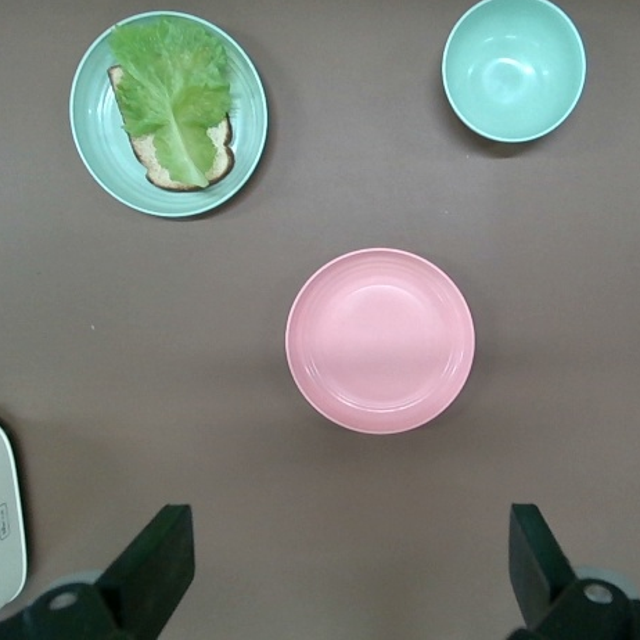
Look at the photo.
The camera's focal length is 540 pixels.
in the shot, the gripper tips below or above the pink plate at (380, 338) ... below
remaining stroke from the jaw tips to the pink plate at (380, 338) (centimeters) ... 42.0
